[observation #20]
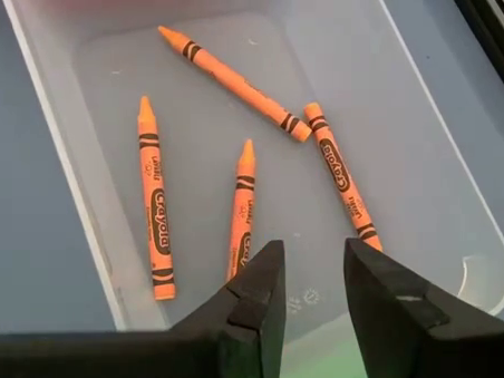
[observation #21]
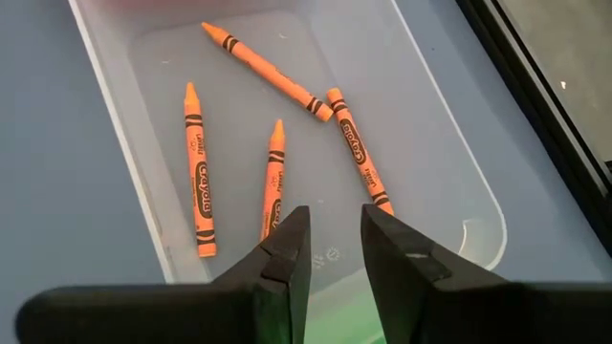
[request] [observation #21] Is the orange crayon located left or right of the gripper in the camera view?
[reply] left
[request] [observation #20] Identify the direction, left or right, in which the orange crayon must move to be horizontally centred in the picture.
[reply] right
